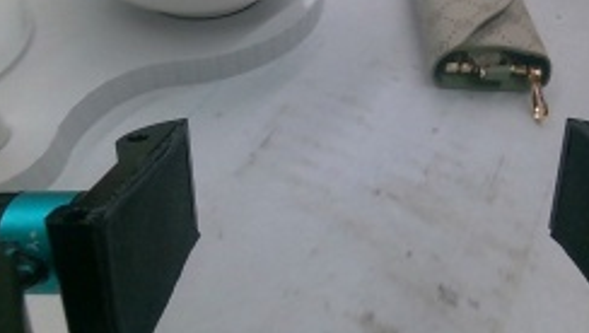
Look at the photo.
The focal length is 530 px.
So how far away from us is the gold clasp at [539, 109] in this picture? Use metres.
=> 0.250
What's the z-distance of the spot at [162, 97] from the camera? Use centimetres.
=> 25.3
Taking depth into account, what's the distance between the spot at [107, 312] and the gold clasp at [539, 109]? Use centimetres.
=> 23.4
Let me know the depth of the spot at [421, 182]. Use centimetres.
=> 22.5
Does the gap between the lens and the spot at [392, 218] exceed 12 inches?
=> no
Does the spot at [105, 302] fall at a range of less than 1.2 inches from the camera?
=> no
